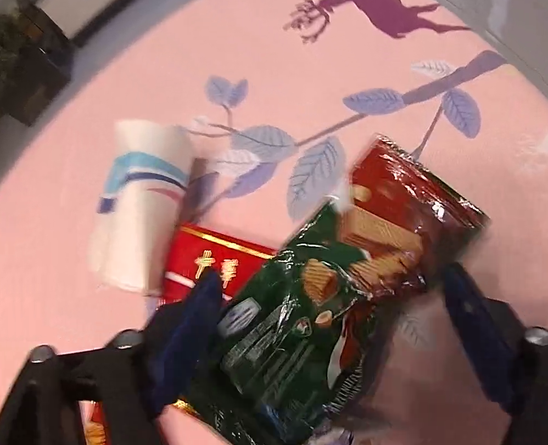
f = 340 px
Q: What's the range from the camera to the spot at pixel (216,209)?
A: Its depth is about 7.3 in.
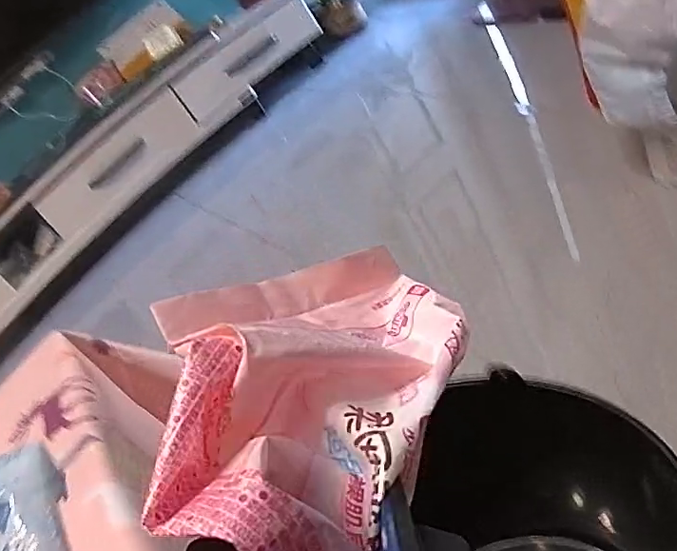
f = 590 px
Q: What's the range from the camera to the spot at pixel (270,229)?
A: Its depth is about 55.2 in.
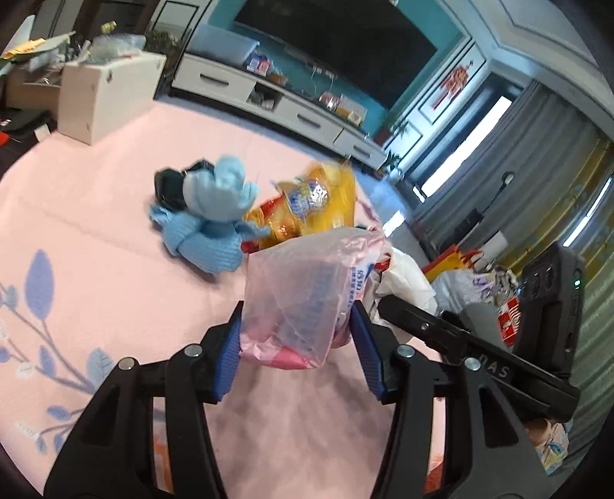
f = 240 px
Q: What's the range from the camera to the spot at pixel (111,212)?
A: Its depth is about 7.6 in.
